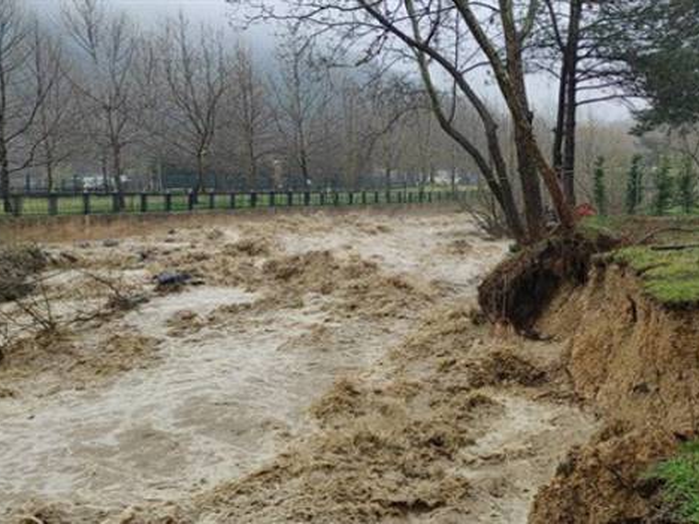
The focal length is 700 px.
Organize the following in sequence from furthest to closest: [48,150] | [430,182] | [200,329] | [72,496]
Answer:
[430,182], [48,150], [200,329], [72,496]

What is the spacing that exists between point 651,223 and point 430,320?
445 centimetres

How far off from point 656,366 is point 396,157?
52.1 m

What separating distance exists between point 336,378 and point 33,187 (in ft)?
125

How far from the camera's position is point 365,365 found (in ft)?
34.3

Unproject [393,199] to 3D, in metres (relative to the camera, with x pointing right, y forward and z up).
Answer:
(2.88, 45.41, 4.07)

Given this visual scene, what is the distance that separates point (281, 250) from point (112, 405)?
1545 centimetres

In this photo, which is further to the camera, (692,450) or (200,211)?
(200,211)

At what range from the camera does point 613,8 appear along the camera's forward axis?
55.5ft

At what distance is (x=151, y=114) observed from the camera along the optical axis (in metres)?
44.4

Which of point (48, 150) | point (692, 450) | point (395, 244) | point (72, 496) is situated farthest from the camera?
point (48, 150)

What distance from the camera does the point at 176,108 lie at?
43.3 m

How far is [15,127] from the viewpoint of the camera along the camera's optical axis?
37.3m

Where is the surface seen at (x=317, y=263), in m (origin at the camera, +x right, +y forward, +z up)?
(-0.88, 19.71, -0.04)

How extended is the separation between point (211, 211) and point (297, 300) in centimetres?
1810

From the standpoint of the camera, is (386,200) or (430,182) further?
(430,182)

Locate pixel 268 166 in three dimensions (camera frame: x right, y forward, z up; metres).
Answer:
(-5.86, 51.57, 6.95)

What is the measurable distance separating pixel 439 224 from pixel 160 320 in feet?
89.8

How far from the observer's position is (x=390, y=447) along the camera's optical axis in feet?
22.0

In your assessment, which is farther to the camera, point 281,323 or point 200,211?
point 200,211

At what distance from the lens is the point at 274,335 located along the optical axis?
41.4ft

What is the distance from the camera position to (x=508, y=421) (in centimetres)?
725

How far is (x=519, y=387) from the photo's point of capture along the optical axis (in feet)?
26.9
